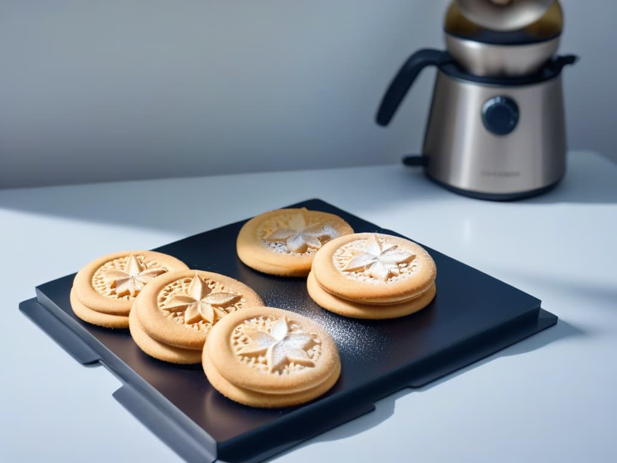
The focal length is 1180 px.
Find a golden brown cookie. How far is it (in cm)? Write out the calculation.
Location: (270, 357)
Opposite edges: (203, 351), (339, 363)
Span in pixels = sqrt((339 - 203)^2 + (363 - 351)^2) = 137 px
True span ≈ 8.0 cm
Distance = focal length * true span / span in pixels = 1180 * 8.0 / 137 = 68.9 cm
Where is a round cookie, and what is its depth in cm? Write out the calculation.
Location: (263, 396)
Opposite edges: (210, 383), (329, 389)
Span in pixels = sqrt((329 - 210)^2 + (389 - 383)^2) = 119 px
True span ≈ 6.8 cm
Distance = focal length * true span / span in pixels = 1180 * 6.8 / 119 = 67.4 cm
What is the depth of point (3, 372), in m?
0.715
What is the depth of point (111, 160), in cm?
101.4
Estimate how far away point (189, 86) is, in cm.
101.1
